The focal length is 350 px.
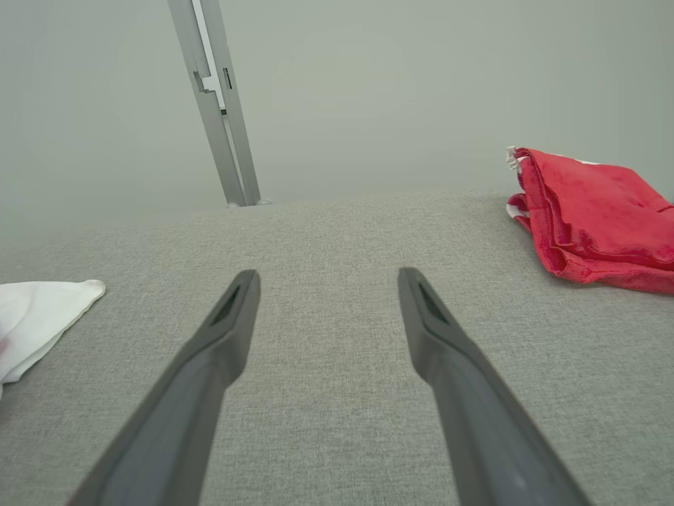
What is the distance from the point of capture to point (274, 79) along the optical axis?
626mm

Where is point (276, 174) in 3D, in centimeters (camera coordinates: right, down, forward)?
(-12.9, -16.6, 72.9)

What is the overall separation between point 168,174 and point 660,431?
79.7 cm

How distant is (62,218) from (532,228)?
3.054 feet

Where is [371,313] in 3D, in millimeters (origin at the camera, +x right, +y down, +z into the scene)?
(25, 44, 254)

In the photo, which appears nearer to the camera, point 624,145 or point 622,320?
point 622,320

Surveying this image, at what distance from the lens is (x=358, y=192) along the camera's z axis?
29.68 inches

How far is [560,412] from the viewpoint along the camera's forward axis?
191mm

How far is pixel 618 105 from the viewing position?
685 mm

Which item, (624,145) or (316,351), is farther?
(624,145)

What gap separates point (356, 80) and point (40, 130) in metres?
0.645

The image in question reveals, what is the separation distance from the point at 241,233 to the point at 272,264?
7.9 cm

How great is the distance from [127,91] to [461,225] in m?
0.651

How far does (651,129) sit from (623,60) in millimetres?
171

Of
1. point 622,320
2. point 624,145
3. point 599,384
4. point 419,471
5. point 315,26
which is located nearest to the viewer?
point 419,471

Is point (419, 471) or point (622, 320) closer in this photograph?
point (419, 471)

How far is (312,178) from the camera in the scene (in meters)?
0.736

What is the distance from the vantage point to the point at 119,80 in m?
0.613

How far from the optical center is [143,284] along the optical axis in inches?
11.77

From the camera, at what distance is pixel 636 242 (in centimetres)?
26.4

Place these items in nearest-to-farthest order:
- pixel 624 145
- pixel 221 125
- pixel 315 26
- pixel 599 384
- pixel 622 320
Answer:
pixel 599 384 → pixel 622 320 → pixel 315 26 → pixel 221 125 → pixel 624 145

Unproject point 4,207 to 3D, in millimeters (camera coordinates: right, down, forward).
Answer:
(-781, -107, 745)

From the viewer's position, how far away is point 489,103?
0.667 metres
